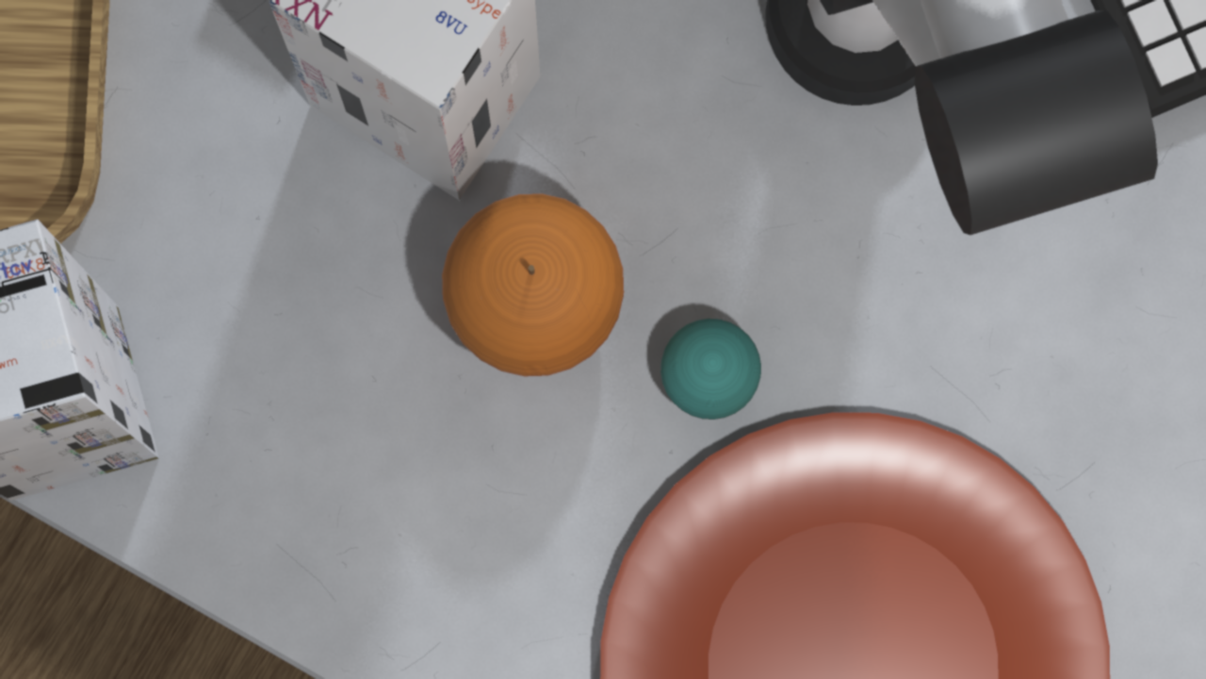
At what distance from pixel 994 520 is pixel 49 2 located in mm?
466

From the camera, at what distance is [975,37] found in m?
1.172

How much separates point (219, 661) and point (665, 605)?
684 millimetres

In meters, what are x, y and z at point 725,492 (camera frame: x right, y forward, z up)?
(0.052, 1.468, -0.065)

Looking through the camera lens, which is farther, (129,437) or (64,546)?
(64,546)

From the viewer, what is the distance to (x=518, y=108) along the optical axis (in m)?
1.501

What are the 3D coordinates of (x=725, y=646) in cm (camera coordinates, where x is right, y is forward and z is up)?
(5.2, 146.7, -13.0)

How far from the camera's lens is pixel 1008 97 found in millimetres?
1142

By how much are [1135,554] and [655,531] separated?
206mm

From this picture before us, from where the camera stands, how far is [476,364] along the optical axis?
1.488 m

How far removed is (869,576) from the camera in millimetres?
1472

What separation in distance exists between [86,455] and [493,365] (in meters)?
0.174

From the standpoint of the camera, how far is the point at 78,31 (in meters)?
1.504

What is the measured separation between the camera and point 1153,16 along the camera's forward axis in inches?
58.75

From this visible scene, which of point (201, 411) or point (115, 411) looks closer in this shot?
point (115, 411)

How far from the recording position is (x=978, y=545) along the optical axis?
146.9 cm

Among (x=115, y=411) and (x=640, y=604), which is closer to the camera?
(x=115, y=411)
